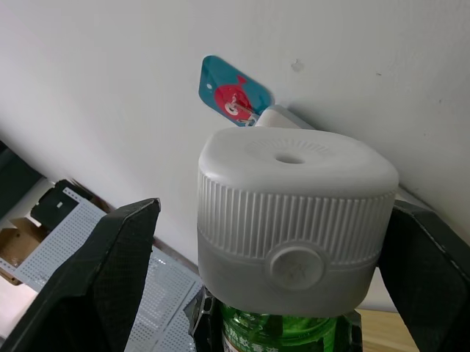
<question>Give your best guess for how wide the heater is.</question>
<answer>5.0 cm.</answer>
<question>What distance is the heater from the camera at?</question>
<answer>6.7 cm.</answer>
